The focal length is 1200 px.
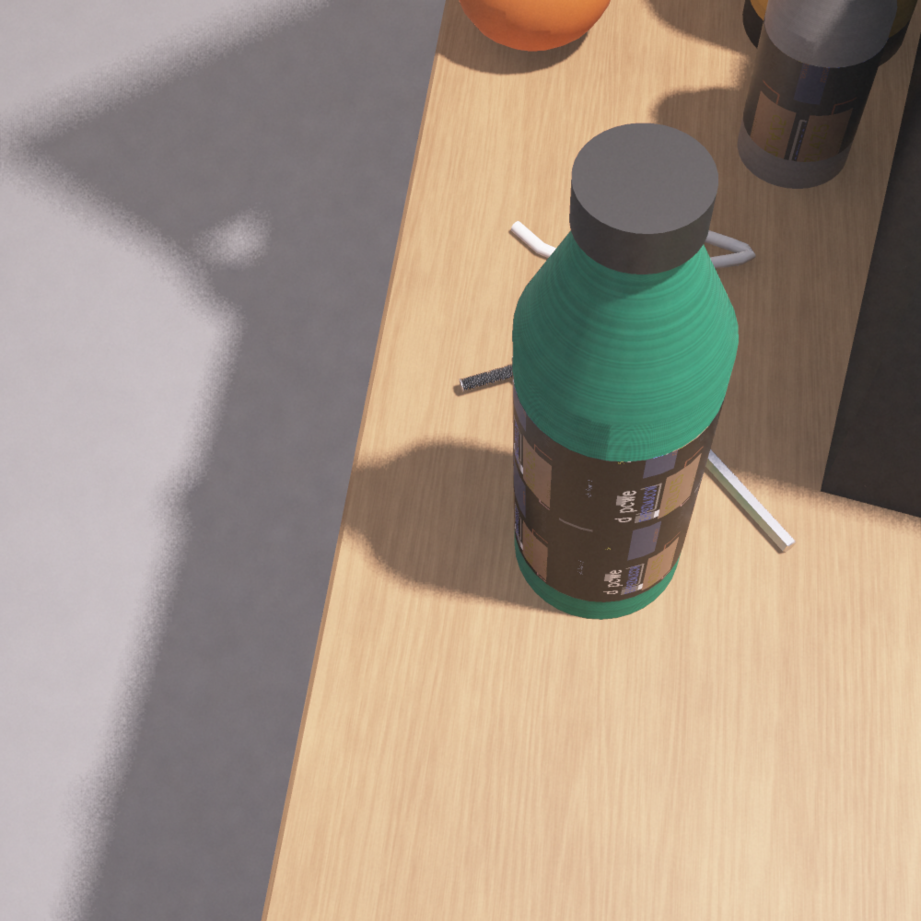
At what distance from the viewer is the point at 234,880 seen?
109.6cm

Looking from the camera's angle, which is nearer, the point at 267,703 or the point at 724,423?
the point at 724,423

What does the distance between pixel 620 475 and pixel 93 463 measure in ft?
3.634

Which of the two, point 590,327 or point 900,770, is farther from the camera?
point 900,770

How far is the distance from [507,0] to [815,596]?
0.258 metres

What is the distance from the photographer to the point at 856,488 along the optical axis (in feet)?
1.302

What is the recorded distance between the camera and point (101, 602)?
1235mm

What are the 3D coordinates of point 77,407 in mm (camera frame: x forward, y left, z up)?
(1353, 431, 60)

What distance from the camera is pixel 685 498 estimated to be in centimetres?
33.0

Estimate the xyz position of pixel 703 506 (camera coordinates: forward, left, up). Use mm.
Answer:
(405, -82, -15)

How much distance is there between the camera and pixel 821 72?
1.372ft

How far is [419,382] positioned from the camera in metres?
0.434

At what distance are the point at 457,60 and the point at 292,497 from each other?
0.821 metres

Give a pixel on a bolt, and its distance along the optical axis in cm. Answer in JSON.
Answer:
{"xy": [486, 378], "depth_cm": 42.6}

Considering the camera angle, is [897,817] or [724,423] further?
[724,423]

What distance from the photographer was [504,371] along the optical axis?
1.400 ft

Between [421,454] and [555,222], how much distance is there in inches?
4.50

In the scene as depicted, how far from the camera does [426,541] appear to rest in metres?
0.403
